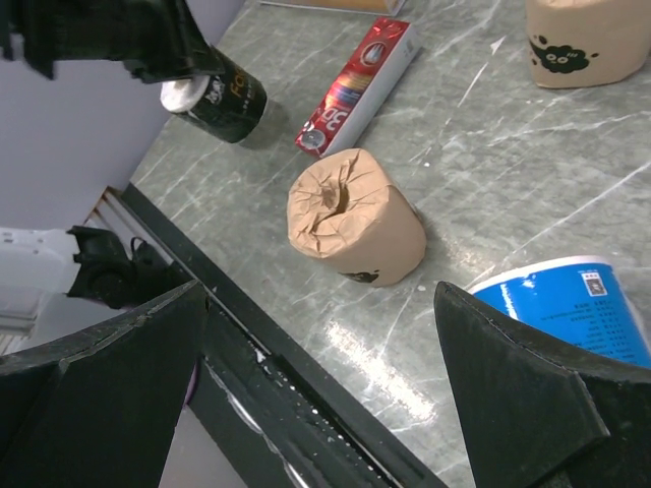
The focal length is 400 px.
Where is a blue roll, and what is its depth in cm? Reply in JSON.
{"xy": [570, 306], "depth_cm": 25.4}
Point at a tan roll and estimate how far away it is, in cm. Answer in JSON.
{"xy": [351, 218], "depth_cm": 34.0}
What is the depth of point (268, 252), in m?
0.528
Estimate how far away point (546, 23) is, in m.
0.337
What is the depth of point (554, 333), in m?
0.252
